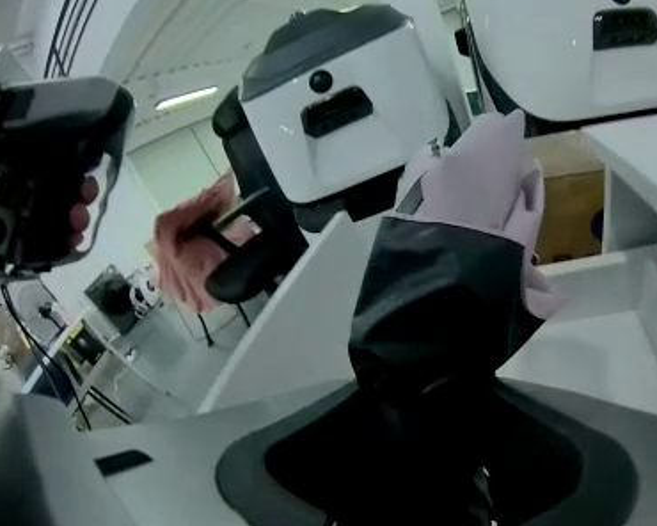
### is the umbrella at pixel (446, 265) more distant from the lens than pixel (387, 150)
No.

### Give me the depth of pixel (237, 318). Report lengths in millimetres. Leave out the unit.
2301

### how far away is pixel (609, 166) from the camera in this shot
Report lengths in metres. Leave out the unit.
0.102

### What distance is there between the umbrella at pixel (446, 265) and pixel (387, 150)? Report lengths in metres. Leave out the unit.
0.606

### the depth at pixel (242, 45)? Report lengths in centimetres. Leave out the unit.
342.6

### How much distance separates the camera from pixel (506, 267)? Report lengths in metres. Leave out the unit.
0.079

